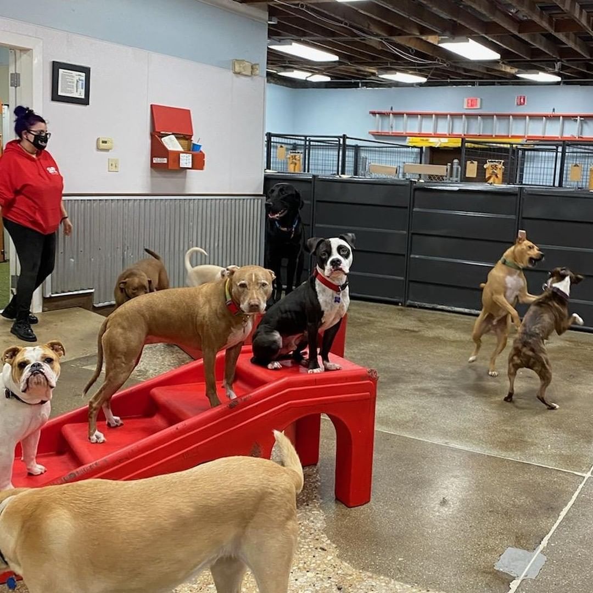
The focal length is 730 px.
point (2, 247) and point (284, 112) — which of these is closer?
point (2, 247)

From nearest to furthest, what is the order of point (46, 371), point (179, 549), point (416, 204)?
point (179, 549) < point (46, 371) < point (416, 204)

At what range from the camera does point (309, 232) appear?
9094 millimetres

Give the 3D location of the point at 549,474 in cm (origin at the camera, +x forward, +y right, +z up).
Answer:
(388, 135, -95)

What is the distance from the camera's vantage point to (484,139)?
1620 cm

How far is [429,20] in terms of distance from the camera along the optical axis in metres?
9.32

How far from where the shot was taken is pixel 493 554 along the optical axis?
3.04 metres

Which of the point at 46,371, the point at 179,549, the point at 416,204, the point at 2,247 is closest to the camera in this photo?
the point at 179,549

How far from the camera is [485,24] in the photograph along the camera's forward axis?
31.7 ft

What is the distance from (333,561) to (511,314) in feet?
11.3

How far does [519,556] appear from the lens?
9.91ft

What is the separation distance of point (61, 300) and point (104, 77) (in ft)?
7.04

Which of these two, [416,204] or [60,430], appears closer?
[60,430]

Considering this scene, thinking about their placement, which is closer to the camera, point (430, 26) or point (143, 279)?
point (143, 279)

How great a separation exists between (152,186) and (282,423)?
4.99 m

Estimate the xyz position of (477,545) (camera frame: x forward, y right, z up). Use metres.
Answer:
(3.11, 0.77, -1.06)

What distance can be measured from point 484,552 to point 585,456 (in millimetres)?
1400

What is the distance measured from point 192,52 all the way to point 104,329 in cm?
536

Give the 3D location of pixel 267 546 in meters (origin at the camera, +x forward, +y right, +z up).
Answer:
(2.06, -0.08, -0.71)

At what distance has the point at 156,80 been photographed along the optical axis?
747 centimetres

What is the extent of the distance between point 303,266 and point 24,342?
419 cm

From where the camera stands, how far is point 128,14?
23.1 feet

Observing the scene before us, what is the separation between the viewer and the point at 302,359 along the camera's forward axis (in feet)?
12.2
